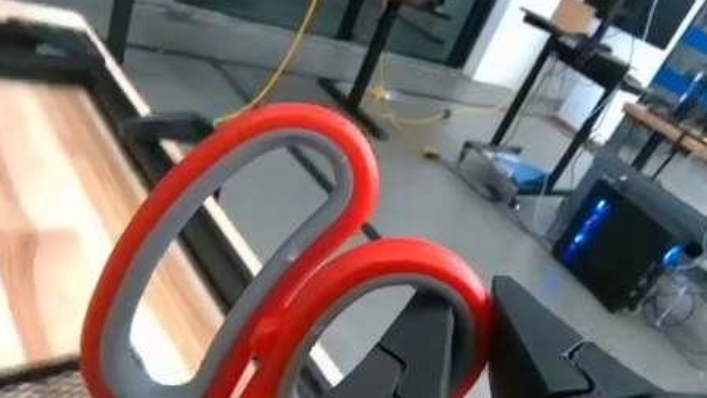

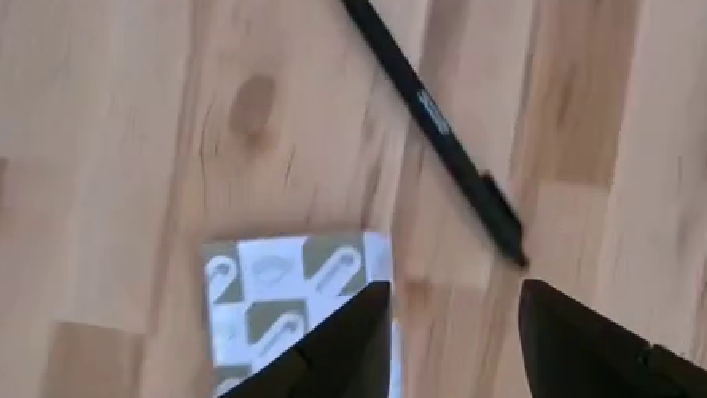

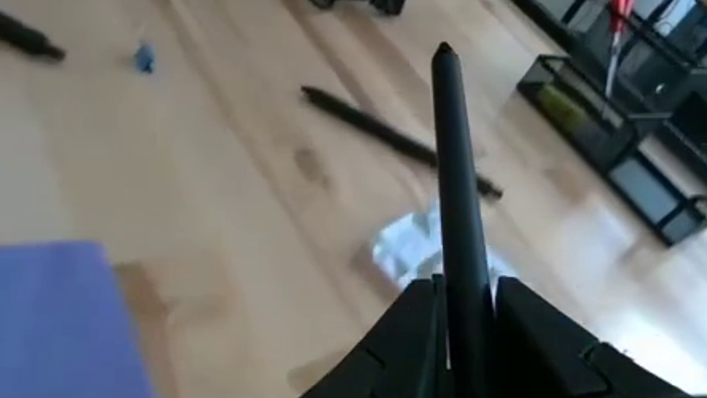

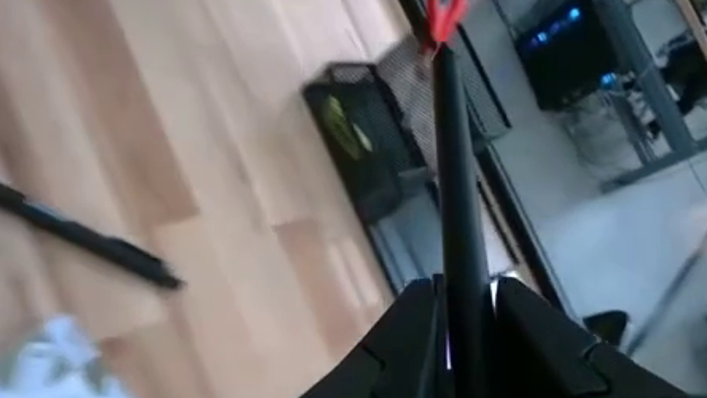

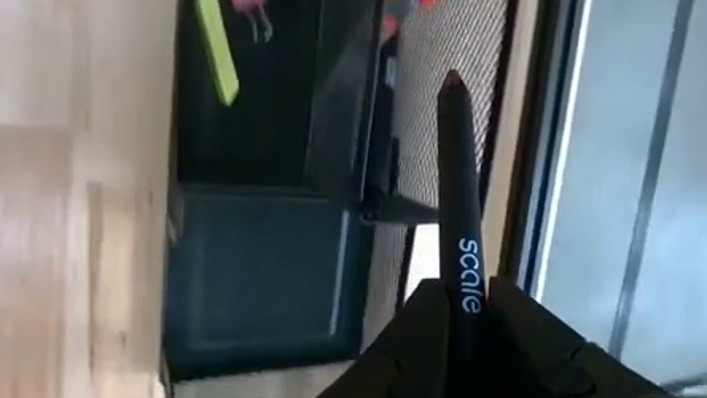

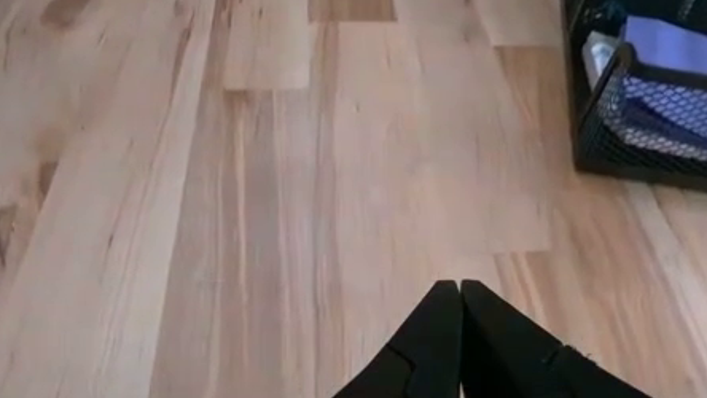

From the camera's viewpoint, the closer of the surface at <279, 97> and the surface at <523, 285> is the surface at <523, 285>.
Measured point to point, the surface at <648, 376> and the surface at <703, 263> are 0.05 m apart.
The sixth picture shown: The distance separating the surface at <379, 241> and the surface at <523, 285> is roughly 0.05 m.
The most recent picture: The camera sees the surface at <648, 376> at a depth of 0.15 m.
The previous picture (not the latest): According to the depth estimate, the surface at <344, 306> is 0.29 m from the camera.
